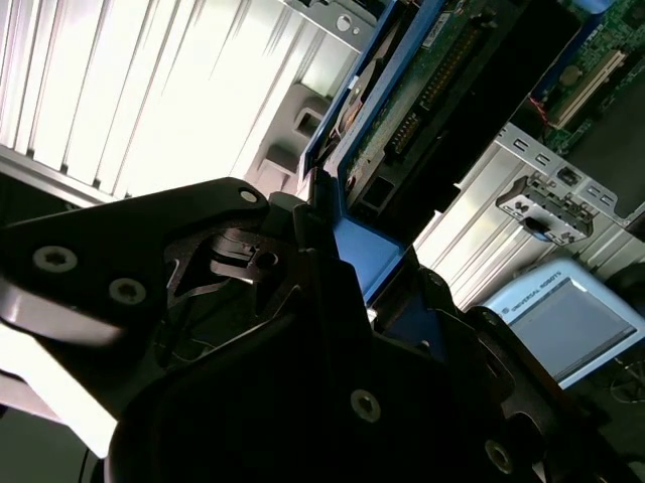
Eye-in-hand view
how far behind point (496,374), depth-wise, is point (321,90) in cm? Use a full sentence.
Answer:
Point (321,90) is more remote from the camera than point (496,374) by 32.3 cm.
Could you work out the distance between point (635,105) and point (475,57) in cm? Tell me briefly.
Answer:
distance from point (635,105) to point (475,57) is roughly 39.9 cm
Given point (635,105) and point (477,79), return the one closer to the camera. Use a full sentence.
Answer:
In the comparison between point (635,105) and point (477,79), the closer to the camera is point (477,79).
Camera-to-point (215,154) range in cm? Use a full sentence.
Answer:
The distance between the camera and point (215,154) comes out to 47.4 cm.
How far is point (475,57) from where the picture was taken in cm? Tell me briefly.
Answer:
The distance from the camera to point (475,57) is 11.0 cm.
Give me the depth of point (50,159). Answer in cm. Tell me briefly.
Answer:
Along the camera's viewing axis, point (50,159) is 47.7 cm out.
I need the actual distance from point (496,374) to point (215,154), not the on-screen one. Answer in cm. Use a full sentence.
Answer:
The direct distance between point (496,374) and point (215,154) works out to 42.6 cm.
